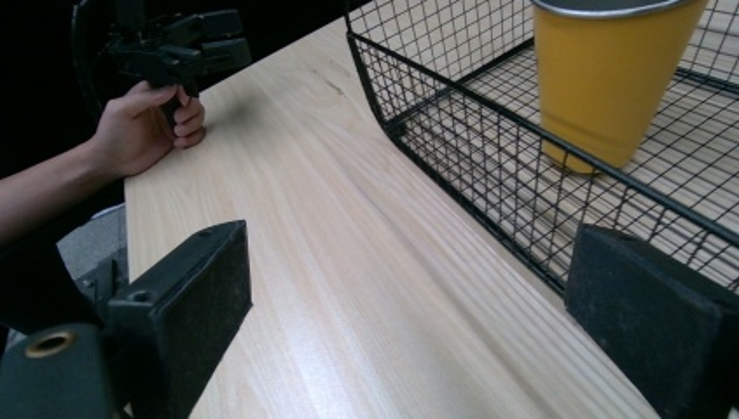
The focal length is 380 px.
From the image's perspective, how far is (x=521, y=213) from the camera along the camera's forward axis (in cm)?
25.6

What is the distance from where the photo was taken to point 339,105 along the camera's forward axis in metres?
0.412

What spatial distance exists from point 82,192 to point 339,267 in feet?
1.096

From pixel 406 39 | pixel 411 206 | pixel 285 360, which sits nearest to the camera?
pixel 285 360

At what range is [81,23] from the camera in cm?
34.8

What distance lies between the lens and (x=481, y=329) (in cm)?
21.5

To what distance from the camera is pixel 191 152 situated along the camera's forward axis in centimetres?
43.6

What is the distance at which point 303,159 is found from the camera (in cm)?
36.8

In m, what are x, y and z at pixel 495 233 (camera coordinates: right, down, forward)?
(0.082, 0.015, 0.246)

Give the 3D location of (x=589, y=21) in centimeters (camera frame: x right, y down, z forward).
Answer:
(10.1, -8.6, 17.3)

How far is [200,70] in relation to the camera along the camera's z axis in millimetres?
353

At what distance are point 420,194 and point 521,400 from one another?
156 mm

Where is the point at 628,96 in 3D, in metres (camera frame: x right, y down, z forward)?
(0.136, -0.059, 0.198)

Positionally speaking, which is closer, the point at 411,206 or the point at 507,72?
the point at 411,206

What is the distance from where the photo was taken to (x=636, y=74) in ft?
0.614

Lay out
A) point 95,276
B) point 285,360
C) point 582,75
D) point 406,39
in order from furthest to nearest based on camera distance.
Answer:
1. point 95,276
2. point 406,39
3. point 285,360
4. point 582,75

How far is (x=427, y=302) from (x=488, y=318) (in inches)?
1.46

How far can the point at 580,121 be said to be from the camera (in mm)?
220

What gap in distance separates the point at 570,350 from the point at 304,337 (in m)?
0.153

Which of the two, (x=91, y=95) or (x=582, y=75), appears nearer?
(x=582, y=75)

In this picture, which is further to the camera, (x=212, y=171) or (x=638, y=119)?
(x=212, y=171)

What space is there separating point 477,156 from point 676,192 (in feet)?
0.424

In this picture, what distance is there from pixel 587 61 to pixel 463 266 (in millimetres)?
133
